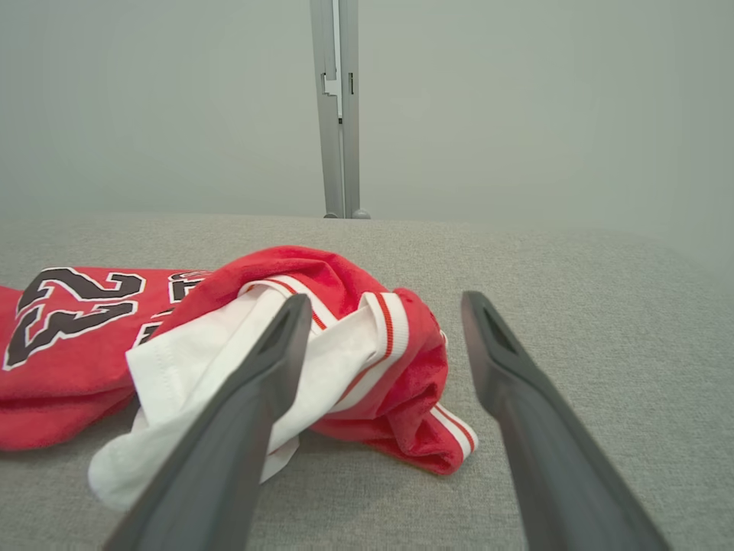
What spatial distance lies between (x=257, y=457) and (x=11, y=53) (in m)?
0.997

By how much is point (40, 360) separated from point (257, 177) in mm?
631

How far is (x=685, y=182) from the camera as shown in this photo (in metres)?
0.707

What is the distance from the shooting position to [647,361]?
0.257 metres

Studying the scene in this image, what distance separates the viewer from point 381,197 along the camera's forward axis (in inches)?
30.96

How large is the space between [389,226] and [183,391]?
0.313 meters

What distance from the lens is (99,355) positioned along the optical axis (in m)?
0.194

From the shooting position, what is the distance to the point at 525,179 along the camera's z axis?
73.6cm

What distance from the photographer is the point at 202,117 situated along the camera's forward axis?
0.720m

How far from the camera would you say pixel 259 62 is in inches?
26.14

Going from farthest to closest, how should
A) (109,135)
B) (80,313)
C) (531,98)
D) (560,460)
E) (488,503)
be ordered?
(109,135)
(531,98)
(80,313)
(488,503)
(560,460)

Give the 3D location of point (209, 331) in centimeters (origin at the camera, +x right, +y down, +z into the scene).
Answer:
(-7.9, 2.8, 19.1)

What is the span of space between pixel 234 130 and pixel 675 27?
0.784m

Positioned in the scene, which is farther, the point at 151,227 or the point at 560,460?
the point at 151,227

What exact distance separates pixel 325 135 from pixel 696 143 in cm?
69.0

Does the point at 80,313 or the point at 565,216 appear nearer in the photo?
the point at 80,313

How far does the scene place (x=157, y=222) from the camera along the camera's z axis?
450mm

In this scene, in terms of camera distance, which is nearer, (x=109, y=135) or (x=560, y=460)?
(x=560, y=460)

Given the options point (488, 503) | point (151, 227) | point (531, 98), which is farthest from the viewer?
point (531, 98)

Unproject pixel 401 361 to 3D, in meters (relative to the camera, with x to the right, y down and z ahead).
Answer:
(0.015, 0.036, 0.157)

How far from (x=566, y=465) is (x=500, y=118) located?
28.74 inches

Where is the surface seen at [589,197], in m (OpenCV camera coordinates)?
(0.443, -0.156, 0.741)

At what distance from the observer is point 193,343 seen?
0.610ft
